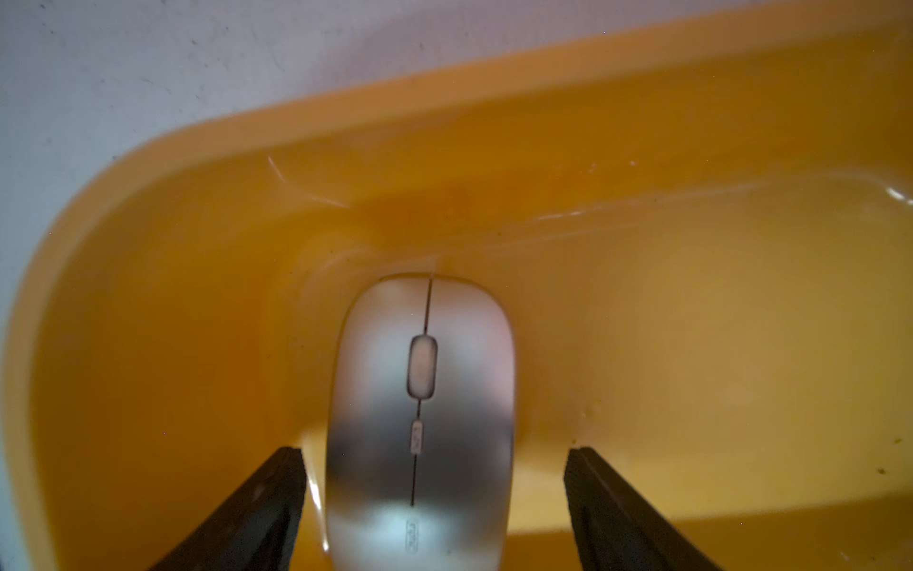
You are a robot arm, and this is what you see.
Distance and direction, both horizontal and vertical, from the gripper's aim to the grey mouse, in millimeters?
8 mm left, then 10 mm up.
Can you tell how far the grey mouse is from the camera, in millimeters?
About 92 mm.
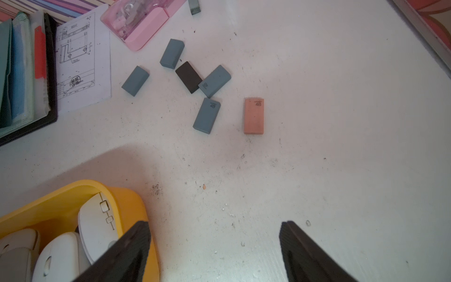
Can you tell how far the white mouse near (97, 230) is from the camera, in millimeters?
About 176 mm.
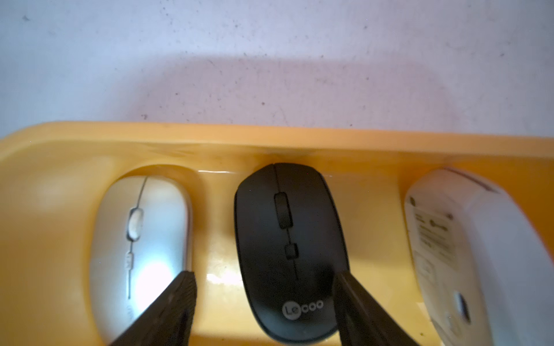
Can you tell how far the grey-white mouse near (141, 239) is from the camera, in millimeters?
About 108 mm.
